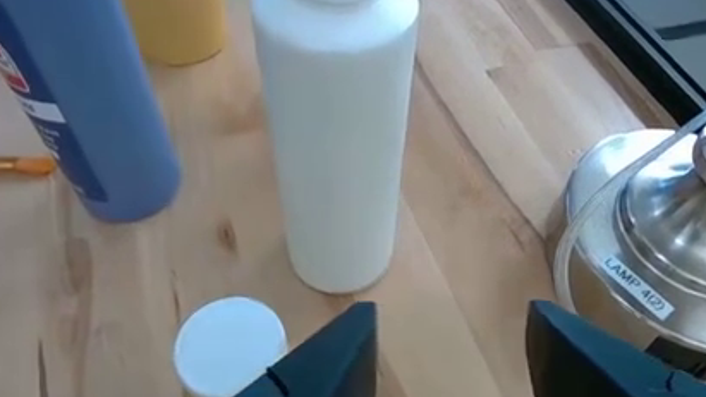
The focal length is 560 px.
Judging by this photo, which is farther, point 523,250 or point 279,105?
point 523,250

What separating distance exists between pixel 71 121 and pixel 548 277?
0.217 metres

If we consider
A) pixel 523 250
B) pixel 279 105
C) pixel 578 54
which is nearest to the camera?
pixel 279 105

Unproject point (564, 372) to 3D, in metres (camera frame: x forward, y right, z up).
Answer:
(0.083, 0.033, -0.027)

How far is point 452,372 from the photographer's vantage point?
233mm

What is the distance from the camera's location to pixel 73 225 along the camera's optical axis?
283 millimetres

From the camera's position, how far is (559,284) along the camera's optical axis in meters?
0.218

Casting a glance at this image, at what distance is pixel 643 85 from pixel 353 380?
0.350 meters

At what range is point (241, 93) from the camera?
344 mm

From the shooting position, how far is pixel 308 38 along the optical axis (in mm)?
155

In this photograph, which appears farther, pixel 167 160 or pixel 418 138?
pixel 418 138

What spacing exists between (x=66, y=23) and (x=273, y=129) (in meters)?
0.079

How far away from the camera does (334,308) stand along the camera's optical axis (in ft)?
0.832

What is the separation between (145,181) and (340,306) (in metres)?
0.107

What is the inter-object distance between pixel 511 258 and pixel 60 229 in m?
0.217

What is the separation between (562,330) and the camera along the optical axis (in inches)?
3.36

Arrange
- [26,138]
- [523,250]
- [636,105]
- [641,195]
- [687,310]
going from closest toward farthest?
[687,310], [641,195], [523,250], [26,138], [636,105]

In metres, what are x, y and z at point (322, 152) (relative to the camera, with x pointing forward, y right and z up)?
(0.187, -0.009, 0.015)

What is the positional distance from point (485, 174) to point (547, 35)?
144 mm

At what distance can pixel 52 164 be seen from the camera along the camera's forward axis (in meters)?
0.306

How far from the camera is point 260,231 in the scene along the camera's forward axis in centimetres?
28.1

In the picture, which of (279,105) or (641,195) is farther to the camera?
(641,195)

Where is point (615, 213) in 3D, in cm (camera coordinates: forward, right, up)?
(24.0, 11.8, -0.7)
